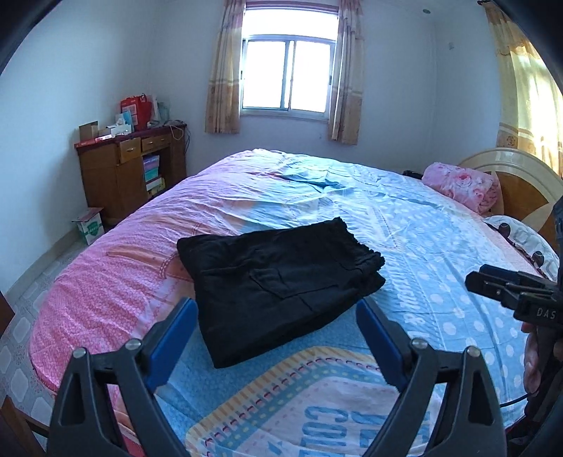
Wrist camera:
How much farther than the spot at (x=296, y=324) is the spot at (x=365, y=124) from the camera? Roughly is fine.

About 168 centimeters.

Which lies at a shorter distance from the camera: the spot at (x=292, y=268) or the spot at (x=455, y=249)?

Looks like the spot at (x=292, y=268).

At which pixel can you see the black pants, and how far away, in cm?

(x=278, y=285), 29 centimeters

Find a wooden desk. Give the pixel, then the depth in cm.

(x=134, y=169), 142 centimeters

